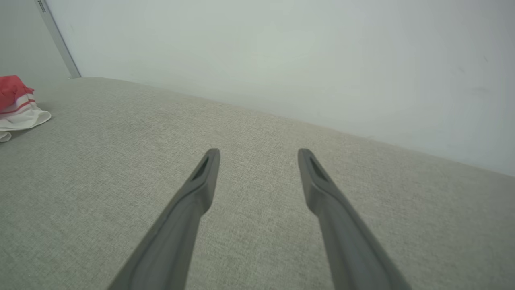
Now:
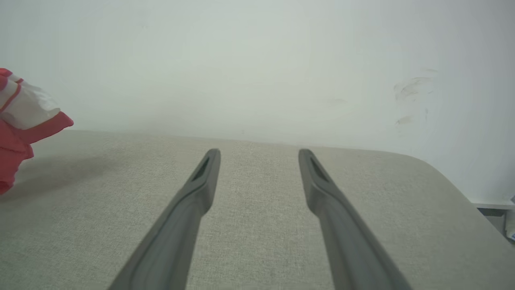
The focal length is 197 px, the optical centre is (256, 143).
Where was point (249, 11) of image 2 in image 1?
out of view
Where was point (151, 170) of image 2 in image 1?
[204, 153]
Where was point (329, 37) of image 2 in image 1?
out of view
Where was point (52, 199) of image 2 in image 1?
[72, 172]
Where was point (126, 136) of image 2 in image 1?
[179, 96]
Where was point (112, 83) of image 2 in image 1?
[170, 30]
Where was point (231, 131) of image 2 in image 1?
[304, 109]
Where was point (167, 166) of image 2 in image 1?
[227, 151]
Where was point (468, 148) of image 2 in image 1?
out of view
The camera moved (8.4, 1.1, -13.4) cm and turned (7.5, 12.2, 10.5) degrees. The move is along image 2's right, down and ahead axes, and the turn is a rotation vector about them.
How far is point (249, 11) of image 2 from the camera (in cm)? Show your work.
In image 1: out of view, so can't triangulate
Depth ≈ 47.5 cm
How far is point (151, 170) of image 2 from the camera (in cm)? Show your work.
In image 1: (204, 153)
Lens distortion: small
Corrected for the turn = (204, 153) rotated by (-7.5, -12.2, -10.5) degrees = (160, 196)
Parallax in y = 196 - 170 = 26 px
Pixels from centre = 196 - 143 = 53 px
Depth = (focal length * move down - pixels from centre * move ahead) / parallax = (197 * 1.1 - 53 * (-13.4)) / 26 = (216.7 - (-710.2)) / 26 = 926.9 / 26 = 35.6 cm
